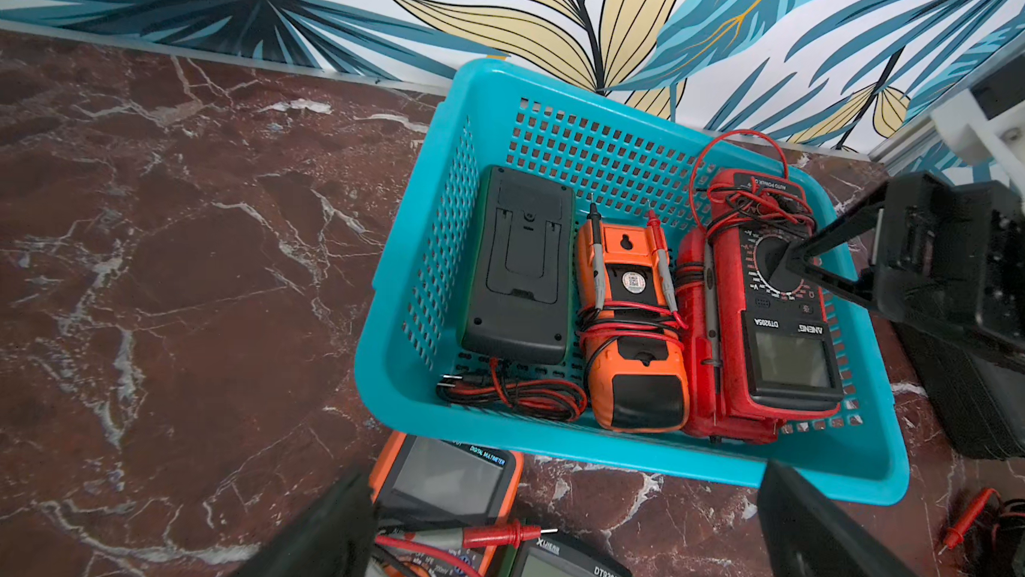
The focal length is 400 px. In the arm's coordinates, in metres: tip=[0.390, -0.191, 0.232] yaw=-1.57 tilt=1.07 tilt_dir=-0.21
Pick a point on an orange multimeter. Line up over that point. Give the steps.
Orange multimeter: at (448, 478)
Going straight down, the gripper lands at: (463, 510)
Offset right in the image ≈ -0.011 m
Offset up in the image ≈ 0.016 m
Image right, in the arm's axes = (cos(yaw), sin(yaw)) = (cos(-1.57), sin(-1.57)) = (0.001, -1.000)
Image up, in the arm's axes = (-sin(yaw), cos(yaw)) = (1.000, 0.001)
Move = offset right · image right + offset up · image up = -0.011 · (0.001, -1.000) + 0.016 · (1.000, 0.001) = (0.016, 0.011) m
Goal = tip + move = (0.390, -0.191) + (0.016, 0.011) = (0.406, -0.180) m
Length of the move = √(0.016² + 0.011²) = 0.019 m
Lined up already (within 0.02 m)? 0.019 < 0.02, so yes
